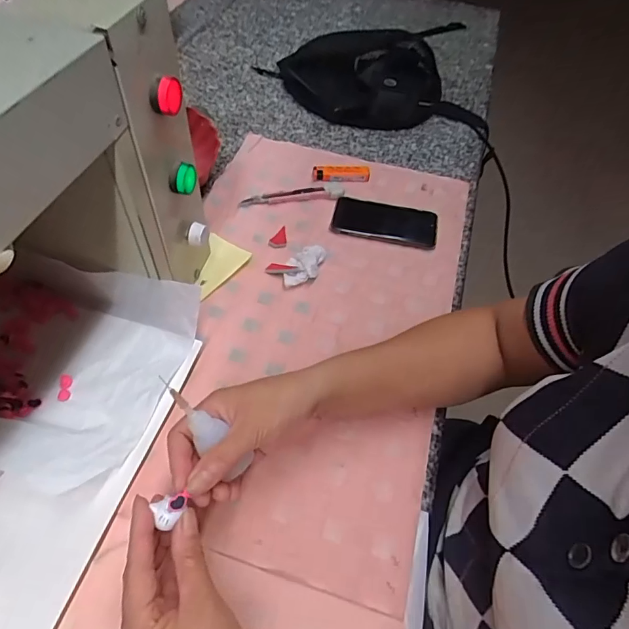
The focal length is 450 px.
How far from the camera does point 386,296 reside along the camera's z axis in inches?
20.97

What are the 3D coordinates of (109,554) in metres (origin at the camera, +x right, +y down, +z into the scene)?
(-0.159, 0.186, 0.350)

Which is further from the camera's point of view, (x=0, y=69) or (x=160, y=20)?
(x=160, y=20)

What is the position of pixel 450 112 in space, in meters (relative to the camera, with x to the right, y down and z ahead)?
(0.235, -0.349, 0.779)

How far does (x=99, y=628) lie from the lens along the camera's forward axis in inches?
12.53

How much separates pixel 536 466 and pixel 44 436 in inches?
14.98

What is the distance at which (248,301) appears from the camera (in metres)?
0.51

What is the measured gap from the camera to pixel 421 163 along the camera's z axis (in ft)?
2.29

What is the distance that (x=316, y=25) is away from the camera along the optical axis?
988 millimetres

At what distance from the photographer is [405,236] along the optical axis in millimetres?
586

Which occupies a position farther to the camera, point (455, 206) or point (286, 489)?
point (455, 206)

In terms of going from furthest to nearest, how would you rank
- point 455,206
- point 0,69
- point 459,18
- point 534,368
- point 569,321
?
point 459,18
point 455,206
point 534,368
point 569,321
point 0,69

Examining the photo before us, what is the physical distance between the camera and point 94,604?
328mm

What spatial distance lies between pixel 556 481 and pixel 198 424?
243mm

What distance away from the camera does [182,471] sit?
12.92 inches

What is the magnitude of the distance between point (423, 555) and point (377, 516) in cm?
4.7

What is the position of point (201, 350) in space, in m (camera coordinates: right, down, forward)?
(-0.115, 0.036, 0.458)

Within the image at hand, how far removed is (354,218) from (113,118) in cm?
34.0

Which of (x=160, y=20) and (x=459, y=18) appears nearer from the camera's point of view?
(x=160, y=20)

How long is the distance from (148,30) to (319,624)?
0.45 m

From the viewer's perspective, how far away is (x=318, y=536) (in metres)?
0.37

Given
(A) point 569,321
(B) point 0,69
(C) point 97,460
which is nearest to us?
(B) point 0,69

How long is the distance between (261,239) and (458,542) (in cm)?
39.2
